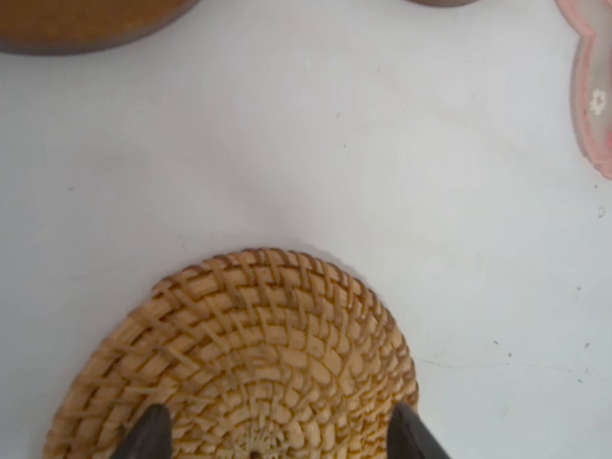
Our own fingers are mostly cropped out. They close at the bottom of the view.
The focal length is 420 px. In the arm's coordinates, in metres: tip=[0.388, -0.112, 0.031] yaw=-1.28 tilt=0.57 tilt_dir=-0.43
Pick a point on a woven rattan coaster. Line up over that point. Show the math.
Woven rattan coaster: at (231, 412)
Going straight down, the gripper lands at: (245, 391)
Offset right in the picture ~ -0.005 m
Offset up in the picture ~ -0.005 m
Picture right, in the arm's axes = (cos(yaw), sin(yaw)) = (cos(-1.28), sin(-1.28)) = (0.287, -0.958)
Picture up, in the arm's axes = (-sin(yaw), cos(yaw)) = (0.958, 0.287)
Move = offset right * picture right + offset up * picture up = -0.005 * (0.287, -0.958) + (-0.005) * (0.958, 0.287) = (-0.006, 0.003) m
Goal = tip + move = (0.388, -0.112) + (-0.006, 0.003) = (0.382, -0.109) m
Distance to move = sqrt((-0.006)**2 + 0.003**2) = 0.007 m
Lined up to begin with (within 0.02 m)? 0.007 < 0.02, so yes
